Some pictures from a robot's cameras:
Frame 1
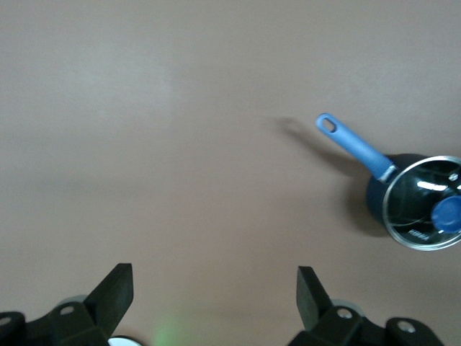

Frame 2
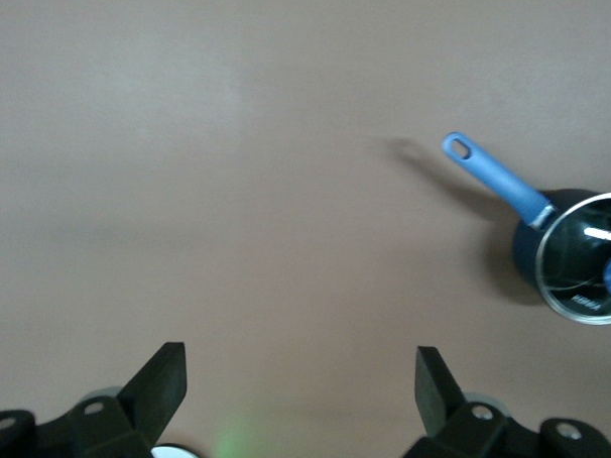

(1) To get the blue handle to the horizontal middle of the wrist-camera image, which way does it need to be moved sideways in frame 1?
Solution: left
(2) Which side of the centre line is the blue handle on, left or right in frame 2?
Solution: right
